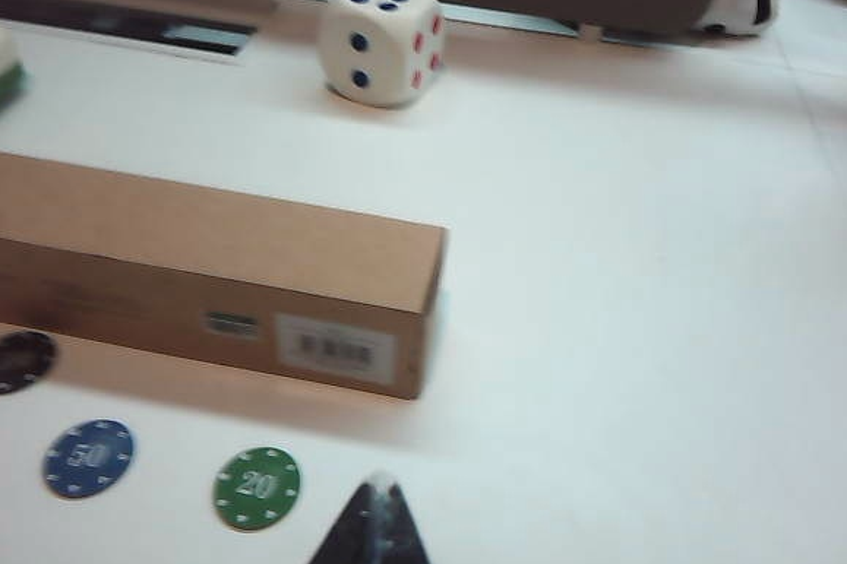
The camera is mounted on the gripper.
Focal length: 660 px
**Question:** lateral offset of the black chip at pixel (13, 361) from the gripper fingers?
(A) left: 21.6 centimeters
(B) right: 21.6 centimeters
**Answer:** (A) left: 21.6 centimeters

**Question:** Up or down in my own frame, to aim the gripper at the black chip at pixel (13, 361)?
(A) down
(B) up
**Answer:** (A) down

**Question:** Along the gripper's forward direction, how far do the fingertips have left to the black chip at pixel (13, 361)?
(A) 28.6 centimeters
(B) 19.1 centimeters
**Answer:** (B) 19.1 centimeters

